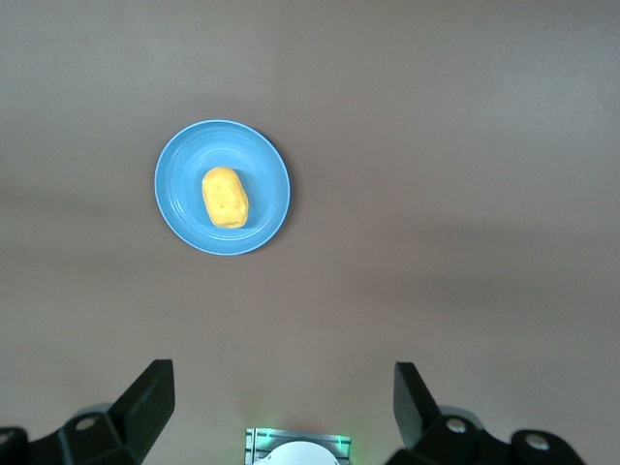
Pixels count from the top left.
quick one: does the blue plate at [205, 145] have to move left or right to line up with the gripper?
right
From the camera's view, does the smooth yellow potato at [225, 198] sit left or right of the gripper?
left
